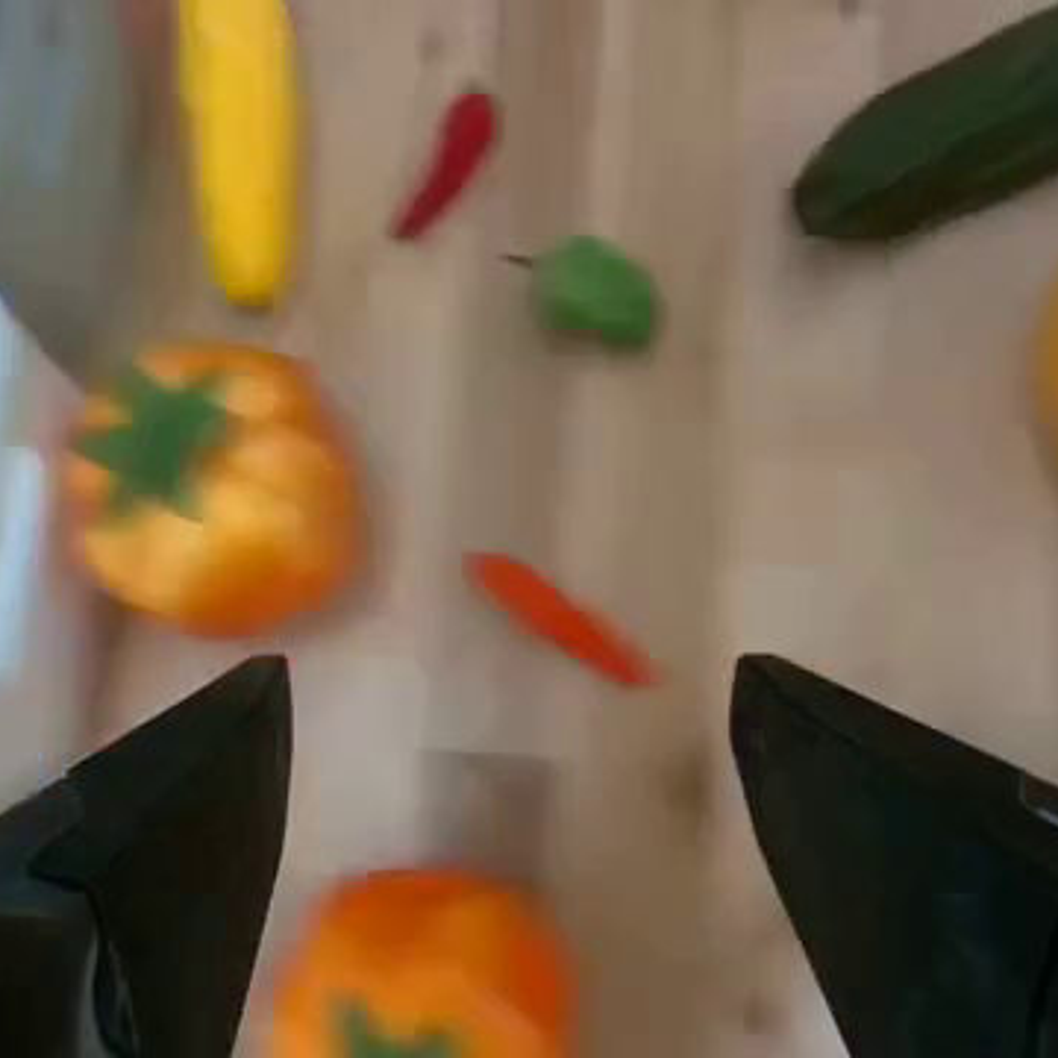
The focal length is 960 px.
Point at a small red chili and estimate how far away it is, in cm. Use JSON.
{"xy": [556, 618], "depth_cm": 26.2}
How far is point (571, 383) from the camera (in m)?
0.288
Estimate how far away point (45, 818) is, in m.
0.068
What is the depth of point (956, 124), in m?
0.259
